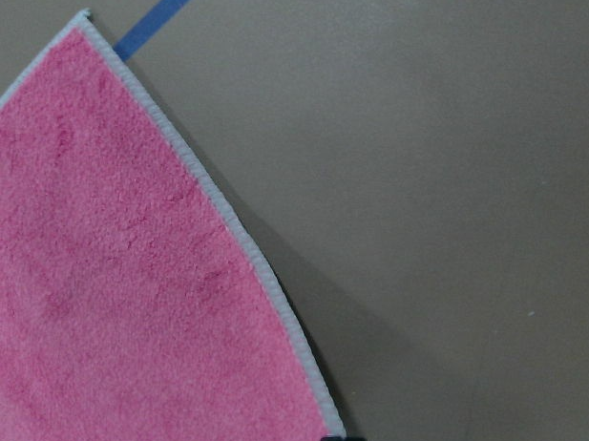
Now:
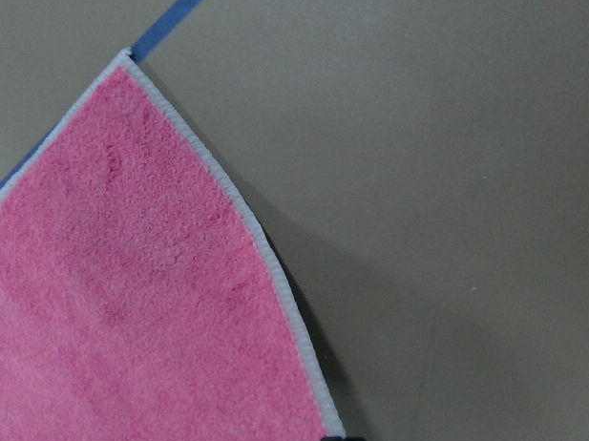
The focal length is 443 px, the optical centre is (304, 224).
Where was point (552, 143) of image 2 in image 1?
out of view
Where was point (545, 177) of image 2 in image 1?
out of view
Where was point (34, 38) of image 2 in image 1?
out of view
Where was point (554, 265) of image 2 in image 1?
out of view
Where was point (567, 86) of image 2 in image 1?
out of view
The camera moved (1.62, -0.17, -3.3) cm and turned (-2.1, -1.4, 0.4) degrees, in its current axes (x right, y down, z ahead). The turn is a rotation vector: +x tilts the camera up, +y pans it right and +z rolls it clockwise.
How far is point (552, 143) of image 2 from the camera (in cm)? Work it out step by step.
Match in image 1: out of view, so can't triangulate
Depth ≈ 19.3 cm
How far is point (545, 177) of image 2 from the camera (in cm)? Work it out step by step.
Match in image 1: out of view, so can't triangulate
Depth ≈ 19.4 cm
